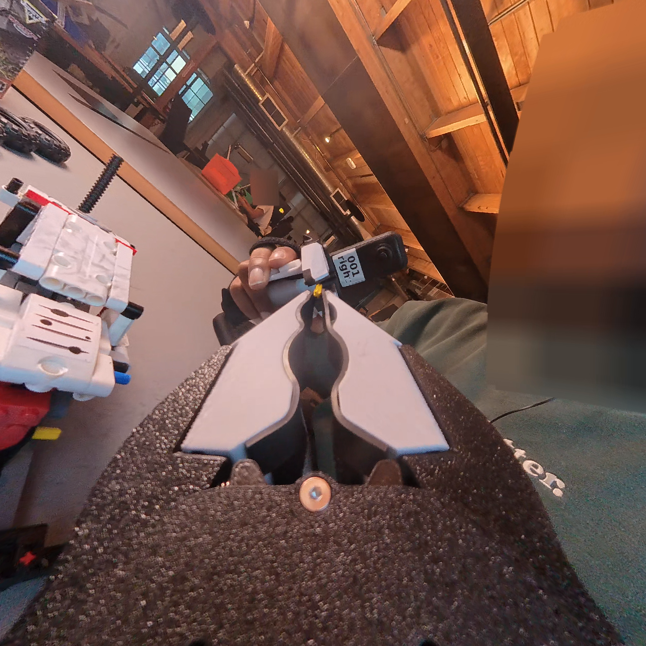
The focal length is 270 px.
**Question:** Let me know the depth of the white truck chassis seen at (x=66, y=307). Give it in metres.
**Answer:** 0.11 m

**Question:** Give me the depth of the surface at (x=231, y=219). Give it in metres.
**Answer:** 1.25 m

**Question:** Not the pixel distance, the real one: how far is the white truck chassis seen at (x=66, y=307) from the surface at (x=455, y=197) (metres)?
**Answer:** 4.87 m

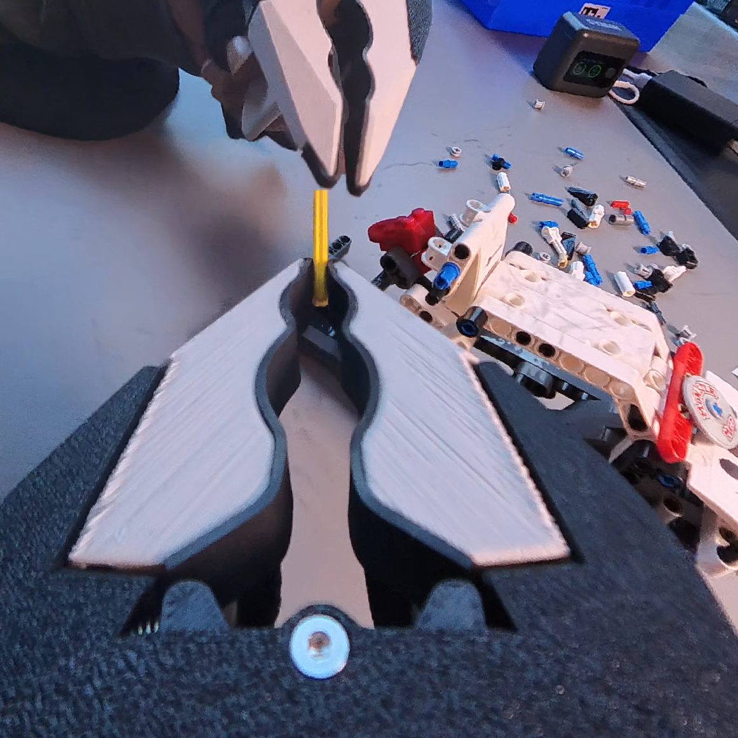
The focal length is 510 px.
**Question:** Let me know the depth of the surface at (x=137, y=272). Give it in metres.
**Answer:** 0.23 m

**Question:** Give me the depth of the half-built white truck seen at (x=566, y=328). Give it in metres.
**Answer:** 0.17 m

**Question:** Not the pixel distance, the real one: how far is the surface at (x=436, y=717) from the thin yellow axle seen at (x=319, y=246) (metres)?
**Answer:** 0.12 m

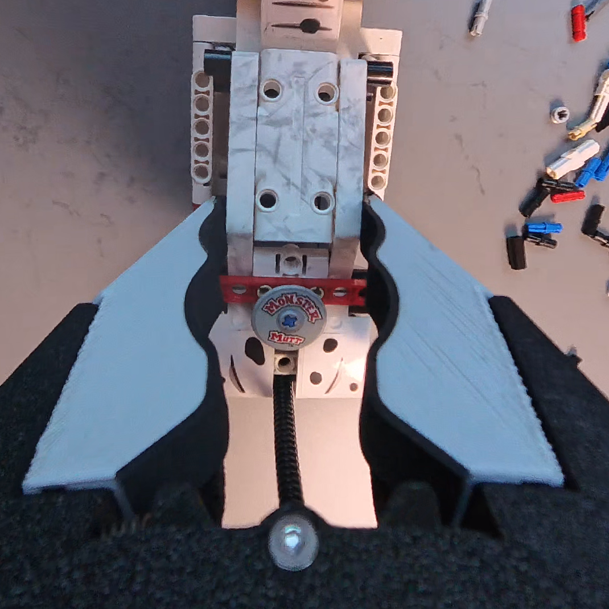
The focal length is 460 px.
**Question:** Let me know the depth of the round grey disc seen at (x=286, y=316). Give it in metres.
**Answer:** 0.14 m

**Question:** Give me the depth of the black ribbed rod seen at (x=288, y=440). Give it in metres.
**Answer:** 0.15 m

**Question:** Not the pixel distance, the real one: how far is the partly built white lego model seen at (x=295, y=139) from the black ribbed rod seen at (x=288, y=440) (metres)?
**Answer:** 0.09 m

